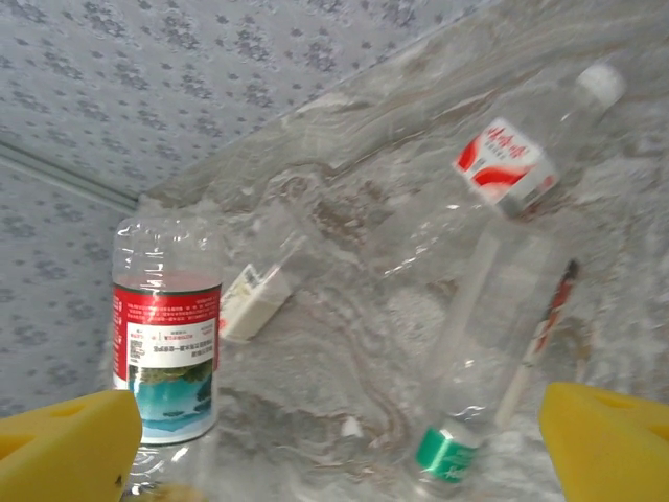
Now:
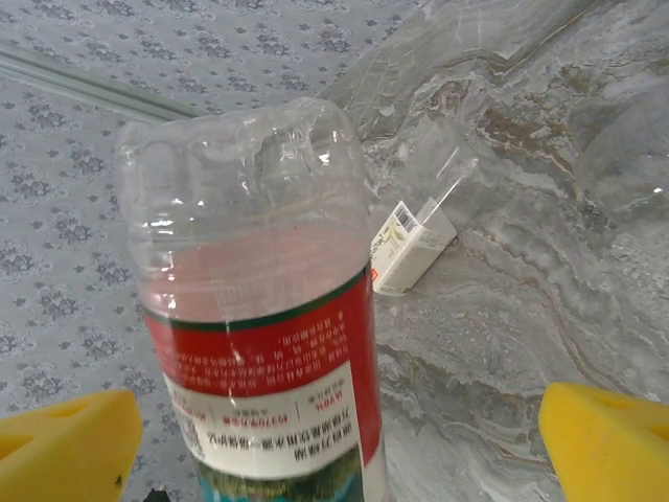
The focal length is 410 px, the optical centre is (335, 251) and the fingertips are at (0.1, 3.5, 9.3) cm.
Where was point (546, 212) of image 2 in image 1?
[351, 279]
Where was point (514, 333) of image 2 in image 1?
[326, 368]
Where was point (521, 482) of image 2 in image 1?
[324, 485]
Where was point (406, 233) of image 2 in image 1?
[250, 290]
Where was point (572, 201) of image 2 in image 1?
[366, 272]
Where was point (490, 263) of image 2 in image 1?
[314, 315]
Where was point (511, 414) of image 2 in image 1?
[321, 432]
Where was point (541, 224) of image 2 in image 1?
[348, 287]
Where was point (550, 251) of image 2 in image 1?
[352, 307]
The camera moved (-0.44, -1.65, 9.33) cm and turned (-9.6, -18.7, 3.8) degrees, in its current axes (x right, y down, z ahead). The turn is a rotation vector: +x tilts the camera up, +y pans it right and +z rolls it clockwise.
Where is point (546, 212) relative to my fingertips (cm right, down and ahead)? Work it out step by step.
Same point in image 1: (351, 279)
Lens distortion: small
Without the rotation = (351, 279) rotated by (9.6, 18.7, -3.8) degrees = (492, 203)
Shift in x = 492 − 546 = -54 px
Pixels from centre = 492 − 335 = 157 px
Depth = (focal length × move right − pixels from centre × move ahead) ÷ shift = (410 × (-0.44) − 157 × 9.33) ÷ (-54) = (-180.4 − 1464.81) ÷ (-54) = -1645.21 ÷ (-54) = 30.5 cm
Right of the camera = (x − centre x) × depth ÷ focal length = (546 − 335) × 30.5 ÷ 410 = 15.7 cm
Down from the camera = (y − centre y) × depth ÷ focal length = (212 − 251) × 30.5 ÷ 410 = -2.9 cm
From the fingertips = (right, down, depth) − fingertips = (15.7, -2.9, 30.5) − (0.1, 3.5, 9.3) = (15.6, -6.4, 21.2) cm
Between the fingers? no
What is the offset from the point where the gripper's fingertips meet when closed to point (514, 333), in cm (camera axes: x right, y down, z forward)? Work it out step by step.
Same point in image 1: (326, 368)
Lens distortion: small
Without the rotation = (326, 368) rotated by (9.6, 18.7, -3.8) degrees = (468, 296)
Shift in x = 468 − 514 = -46 px
Pixels from centre = 468 − 335 = 133 px
Depth = (focal length × move right − pixels from centre × move ahead) ÷ shift = (410 × (-0.44) − 133 × 9.33) ÷ (-46) = (-180.4 − 1240.89) ÷ (-46) = -1421.29 ÷ (-46) = 30.9 cm
Right of the camera = (x − centre x) × depth ÷ focal length = (514 − 335) × 30.9 ÷ 410 = 13.5 cm
Down from the camera = (y − centre y) × depth ÷ focal length = (333 − 251) × 30.9 ÷ 410 = 6.2 cm
From the fingertips = (right, down, depth) − fingertips = (13.5, 6.2, 30.9) − (0.1, 3.5, 9.3) = (13.4, 2.7, 21.6) cm
Between the fingers? no
